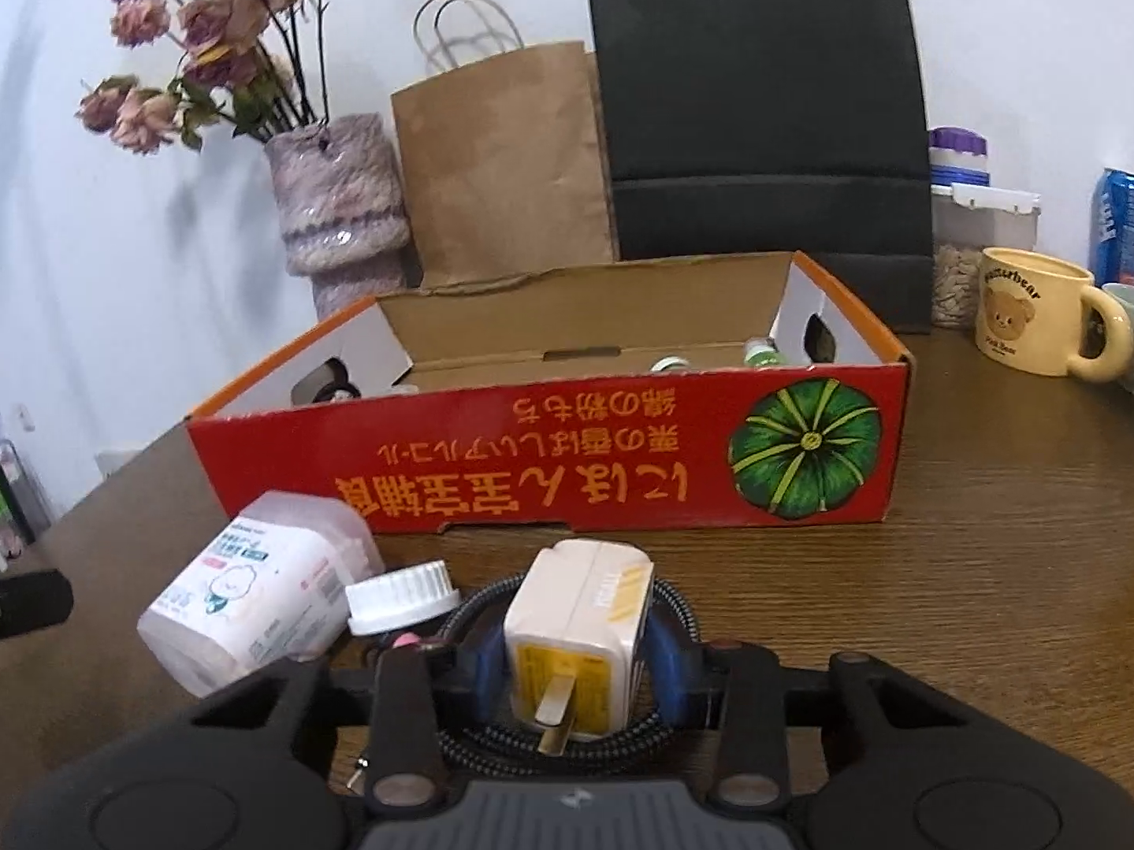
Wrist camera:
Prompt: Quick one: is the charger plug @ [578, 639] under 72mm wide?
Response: yes

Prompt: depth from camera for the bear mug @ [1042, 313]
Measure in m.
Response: Roughly 0.309m from the viewpoint.

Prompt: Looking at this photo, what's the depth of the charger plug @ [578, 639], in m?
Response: Somewhere near 0.124m.

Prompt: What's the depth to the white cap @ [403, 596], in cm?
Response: 18.6cm, roughly.

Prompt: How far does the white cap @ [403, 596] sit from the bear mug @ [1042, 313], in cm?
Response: The distance is about 43.7cm.

